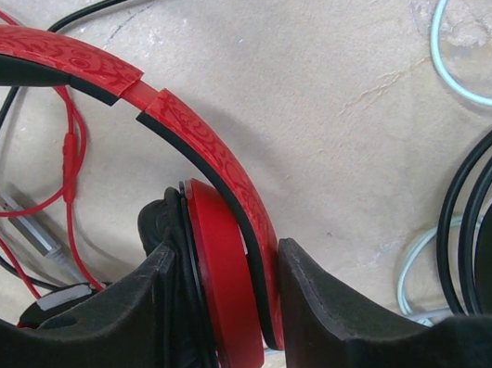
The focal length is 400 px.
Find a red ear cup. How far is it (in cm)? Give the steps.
Location: (223, 267)
Edge pixels: (203, 289), (250, 279)
Span in the image = sqrt((250 - 203)**2 + (289 - 279)**2) = 48 px
True span ~ 1.6 cm
Distance from the camera = focal length * true span / span in the image = 400 * 1.6 / 48 = 13.3 cm
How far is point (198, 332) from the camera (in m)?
0.13
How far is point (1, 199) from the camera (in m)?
0.25
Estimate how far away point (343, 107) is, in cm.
23.2
